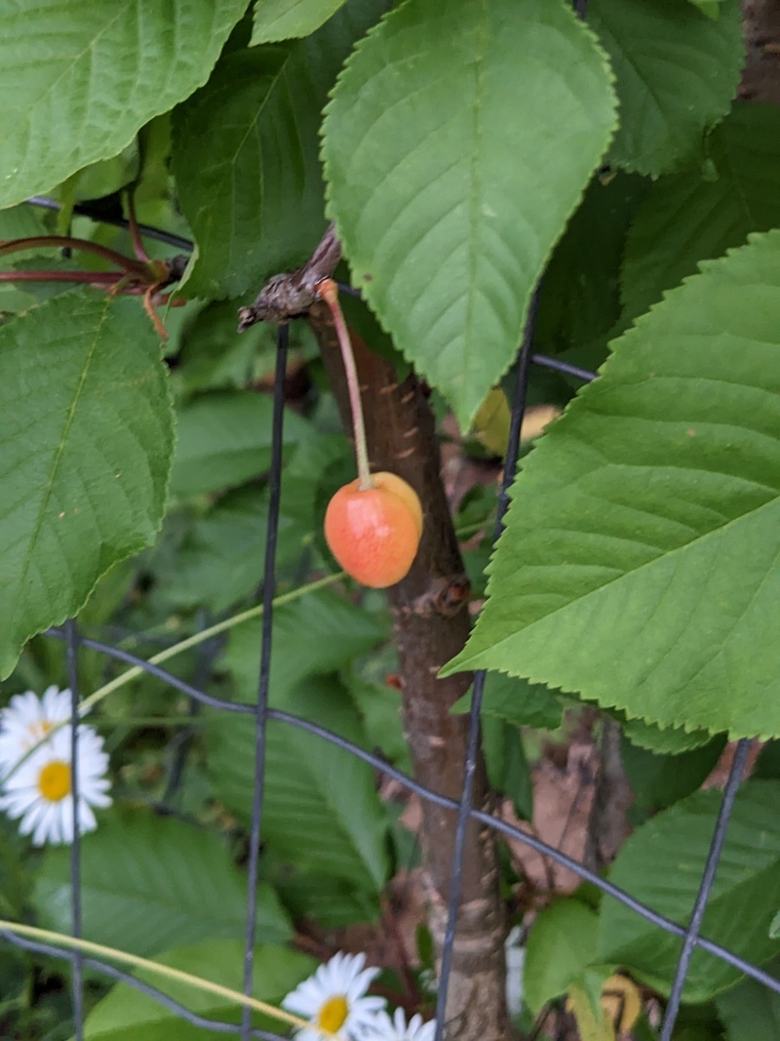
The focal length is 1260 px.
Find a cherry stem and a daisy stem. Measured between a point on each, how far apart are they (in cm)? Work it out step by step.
Cherry stem: pixel (352, 380), depth ≈ 22.2 cm
Daisy stem: pixel (204, 636), depth ≈ 34.3 cm
Difference across the image ≈ 7.1 cm
Depth difference = 34.3 − 22.2 = 12.1 cm
Total distance = √(difference across the image² + depth difference²) = √(7.1² + 12.1²) = 14.0 cm
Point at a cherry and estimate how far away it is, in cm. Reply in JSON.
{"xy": [374, 529], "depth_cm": 22.9}
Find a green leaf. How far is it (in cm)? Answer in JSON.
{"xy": [153, 886], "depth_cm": 43.4}
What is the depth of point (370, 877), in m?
0.428
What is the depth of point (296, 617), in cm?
41.9
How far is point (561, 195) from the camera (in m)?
0.189
